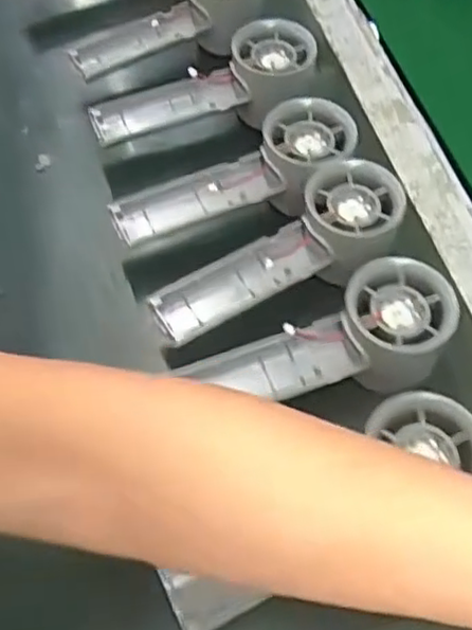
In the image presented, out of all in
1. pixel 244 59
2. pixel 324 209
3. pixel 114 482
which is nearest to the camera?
pixel 114 482

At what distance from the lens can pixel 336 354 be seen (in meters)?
0.377

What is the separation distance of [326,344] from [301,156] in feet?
0.405

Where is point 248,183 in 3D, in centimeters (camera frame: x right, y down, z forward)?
(0.8, -8.3, 43.9)

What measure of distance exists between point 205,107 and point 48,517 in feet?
1.035

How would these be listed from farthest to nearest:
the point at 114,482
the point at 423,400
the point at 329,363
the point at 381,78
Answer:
the point at 381,78 > the point at 329,363 > the point at 423,400 > the point at 114,482

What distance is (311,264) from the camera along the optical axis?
1.338 feet

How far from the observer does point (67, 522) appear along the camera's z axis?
251 mm

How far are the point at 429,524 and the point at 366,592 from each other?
0.033m

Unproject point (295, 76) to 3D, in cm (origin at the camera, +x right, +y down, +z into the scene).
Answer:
(4.0, -15.8, 45.7)

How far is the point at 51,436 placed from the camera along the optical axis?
0.792 ft

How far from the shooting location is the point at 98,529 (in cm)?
25.1

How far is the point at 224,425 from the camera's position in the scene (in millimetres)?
246

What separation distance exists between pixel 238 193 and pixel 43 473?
0.236 meters

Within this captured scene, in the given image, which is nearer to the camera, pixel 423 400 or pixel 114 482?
pixel 114 482

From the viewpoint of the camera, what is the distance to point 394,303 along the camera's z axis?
1.232ft

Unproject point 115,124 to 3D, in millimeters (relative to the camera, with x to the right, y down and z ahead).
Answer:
(-80, -127, 469)

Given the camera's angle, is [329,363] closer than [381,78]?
Yes

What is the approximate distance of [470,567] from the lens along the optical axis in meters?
0.243

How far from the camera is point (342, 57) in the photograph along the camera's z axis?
53.1 cm

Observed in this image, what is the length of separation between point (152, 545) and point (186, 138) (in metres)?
0.308

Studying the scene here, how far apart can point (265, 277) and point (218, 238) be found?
69 mm

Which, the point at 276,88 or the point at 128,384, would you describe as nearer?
the point at 128,384
